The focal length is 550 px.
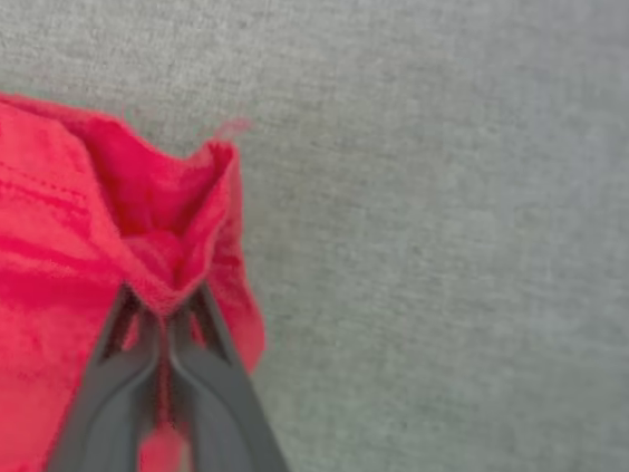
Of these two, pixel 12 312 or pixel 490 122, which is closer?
pixel 12 312

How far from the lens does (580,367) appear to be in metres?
0.159

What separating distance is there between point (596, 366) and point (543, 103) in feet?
0.232

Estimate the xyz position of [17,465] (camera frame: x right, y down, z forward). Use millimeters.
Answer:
(-73, 59, 122)

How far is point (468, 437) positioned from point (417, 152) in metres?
0.074

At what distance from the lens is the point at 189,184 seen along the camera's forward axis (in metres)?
0.142

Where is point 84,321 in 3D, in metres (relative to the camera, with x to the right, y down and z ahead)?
(-0.060, 0.023, 0.134)

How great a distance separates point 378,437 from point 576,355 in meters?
0.055

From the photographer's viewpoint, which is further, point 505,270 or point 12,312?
point 505,270

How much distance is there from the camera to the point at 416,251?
154 millimetres

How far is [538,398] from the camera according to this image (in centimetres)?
15.5

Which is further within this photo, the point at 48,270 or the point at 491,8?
the point at 491,8

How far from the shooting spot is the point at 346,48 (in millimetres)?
161

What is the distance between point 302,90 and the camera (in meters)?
0.156

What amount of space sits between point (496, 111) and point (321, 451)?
0.336 feet

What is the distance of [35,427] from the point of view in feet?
0.409

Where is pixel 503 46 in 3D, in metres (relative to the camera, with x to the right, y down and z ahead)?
(0.051, -0.053, 0.172)

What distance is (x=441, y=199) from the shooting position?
0.158 m

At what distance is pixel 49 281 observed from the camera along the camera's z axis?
0.443ft
